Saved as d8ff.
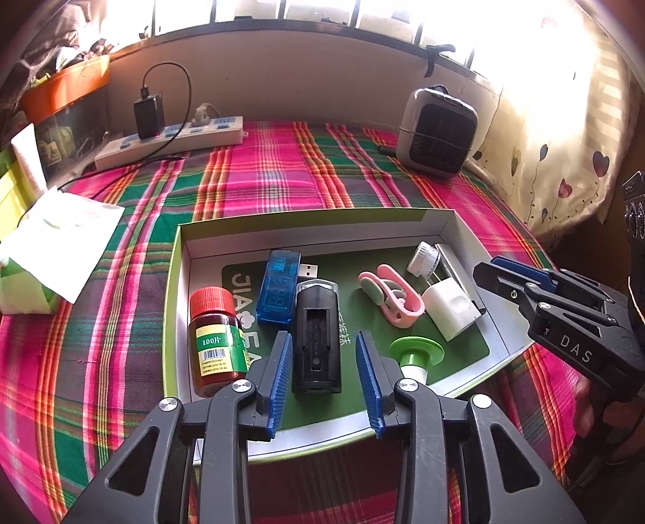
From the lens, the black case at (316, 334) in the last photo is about 130 millimeters away.
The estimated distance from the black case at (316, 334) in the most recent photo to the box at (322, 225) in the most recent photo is 89 millimeters.
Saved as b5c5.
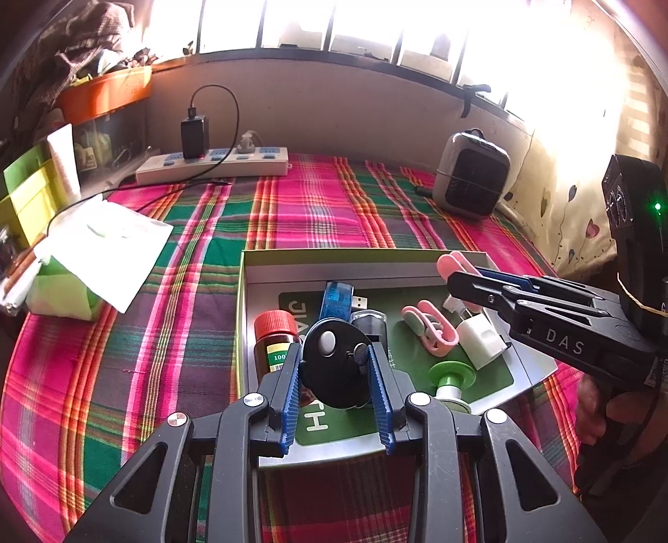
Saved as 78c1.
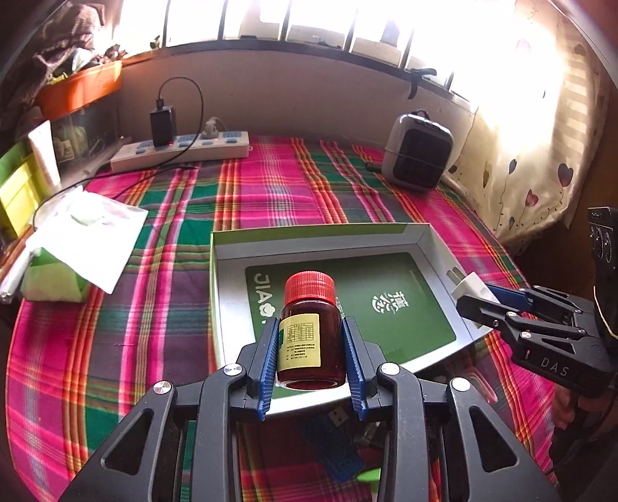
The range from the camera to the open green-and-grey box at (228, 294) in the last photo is 191 millimeters.
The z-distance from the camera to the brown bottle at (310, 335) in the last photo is 98 millimeters.
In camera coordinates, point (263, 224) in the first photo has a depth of 171 millimeters.
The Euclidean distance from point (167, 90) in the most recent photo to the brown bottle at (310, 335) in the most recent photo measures 588 millimeters.
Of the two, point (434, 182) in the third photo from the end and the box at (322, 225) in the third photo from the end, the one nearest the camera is the box at (322, 225) in the third photo from the end.
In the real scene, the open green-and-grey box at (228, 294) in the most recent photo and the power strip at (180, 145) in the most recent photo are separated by 291 millimeters, point to point.
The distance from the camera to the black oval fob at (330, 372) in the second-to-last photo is 109 millimeters.
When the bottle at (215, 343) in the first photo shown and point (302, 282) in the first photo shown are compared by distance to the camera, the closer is the bottle at (215, 343) in the first photo shown.
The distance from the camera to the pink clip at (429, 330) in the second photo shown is 182 millimeters.
